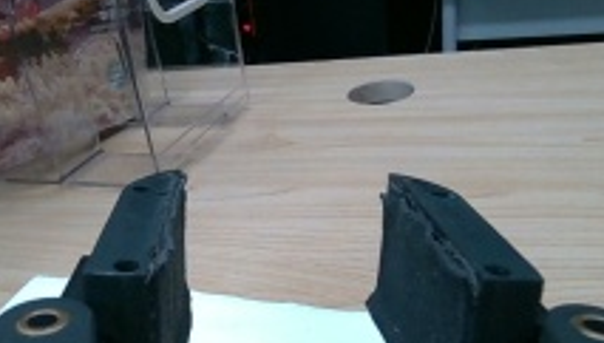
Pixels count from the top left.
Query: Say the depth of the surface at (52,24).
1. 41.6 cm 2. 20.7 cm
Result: 1
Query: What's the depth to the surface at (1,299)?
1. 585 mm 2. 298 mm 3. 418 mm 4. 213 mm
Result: 2
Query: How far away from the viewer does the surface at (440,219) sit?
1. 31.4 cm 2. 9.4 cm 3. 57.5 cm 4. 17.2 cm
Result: 2
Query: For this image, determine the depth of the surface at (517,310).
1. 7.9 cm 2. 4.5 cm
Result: 1
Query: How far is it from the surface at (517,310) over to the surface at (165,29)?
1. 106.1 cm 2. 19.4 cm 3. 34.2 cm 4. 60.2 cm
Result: 3
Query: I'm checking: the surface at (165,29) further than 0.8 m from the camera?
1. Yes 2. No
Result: 2
